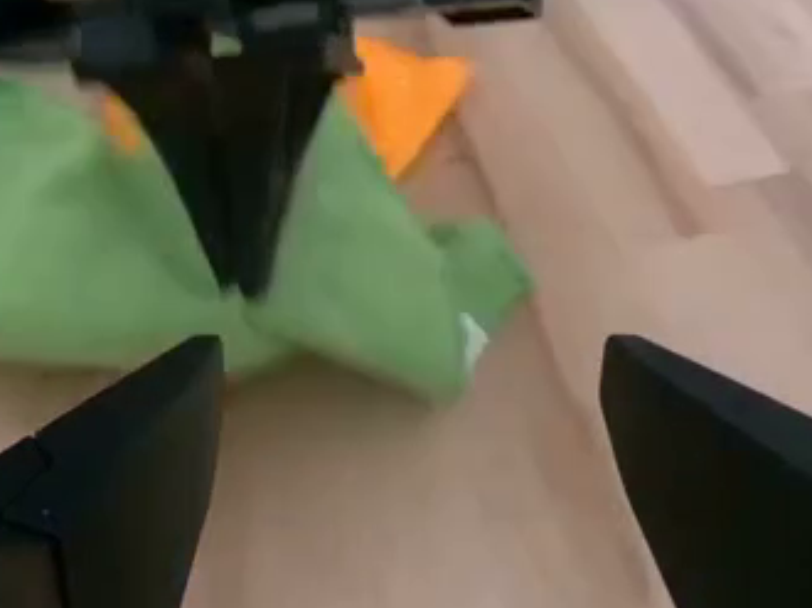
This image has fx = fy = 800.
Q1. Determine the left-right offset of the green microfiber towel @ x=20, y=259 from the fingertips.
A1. 14 cm to the left

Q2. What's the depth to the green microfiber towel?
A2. 30 cm

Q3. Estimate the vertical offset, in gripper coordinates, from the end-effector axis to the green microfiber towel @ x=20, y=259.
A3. 6 cm down

